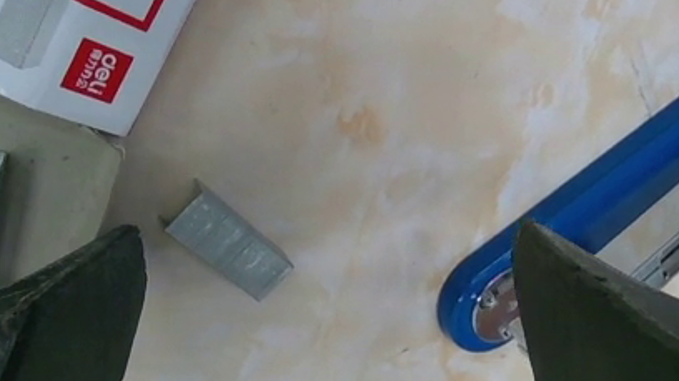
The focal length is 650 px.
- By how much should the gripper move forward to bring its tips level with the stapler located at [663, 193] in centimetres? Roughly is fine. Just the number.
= 4
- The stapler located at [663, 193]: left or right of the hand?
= right
